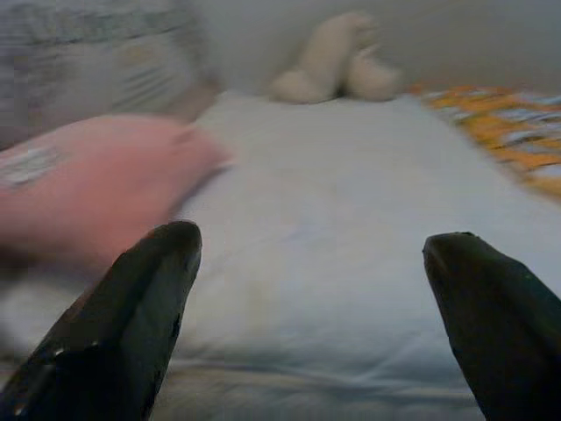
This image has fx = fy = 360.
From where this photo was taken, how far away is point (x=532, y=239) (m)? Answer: I'd estimate 0.500 m.
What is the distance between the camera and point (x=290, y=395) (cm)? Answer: Approximately 41.8 cm.
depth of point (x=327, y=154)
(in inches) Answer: 32.3 in or so.
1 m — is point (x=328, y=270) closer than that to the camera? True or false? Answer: true
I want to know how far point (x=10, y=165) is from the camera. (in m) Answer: 0.425 m.
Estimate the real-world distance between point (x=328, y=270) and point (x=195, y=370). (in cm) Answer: Roughly 20.0 cm in a straight line.
